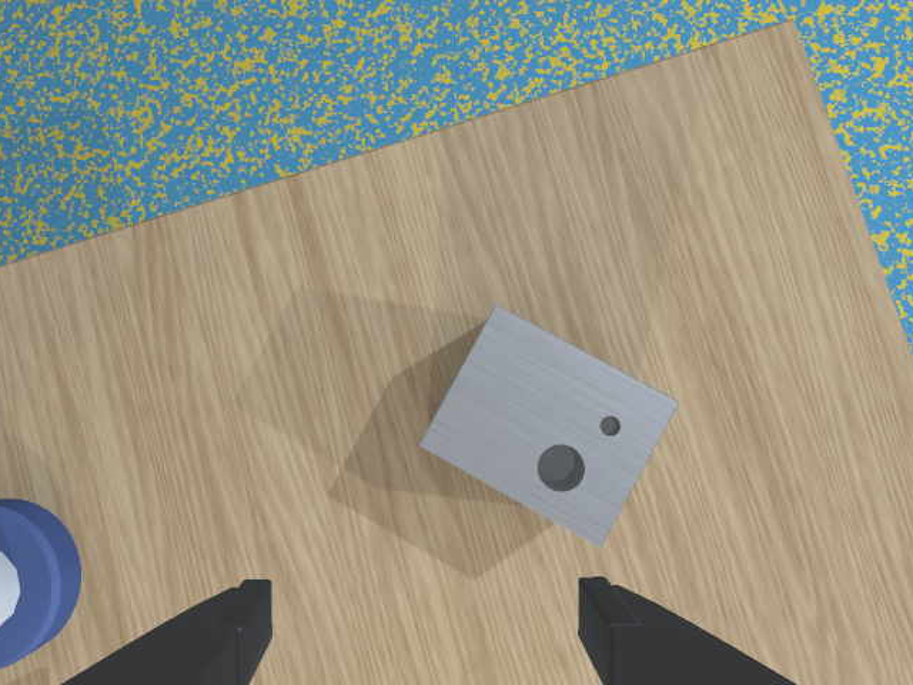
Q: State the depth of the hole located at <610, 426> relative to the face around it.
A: 10 millimeters
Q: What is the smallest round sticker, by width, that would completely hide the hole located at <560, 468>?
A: 21 millimeters
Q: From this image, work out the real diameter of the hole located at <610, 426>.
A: 9 millimeters
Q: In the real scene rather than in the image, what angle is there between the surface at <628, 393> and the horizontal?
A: 0°
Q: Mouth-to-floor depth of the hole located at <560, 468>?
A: 25 millimeters
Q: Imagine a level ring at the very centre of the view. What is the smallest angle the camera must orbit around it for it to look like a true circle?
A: 3°
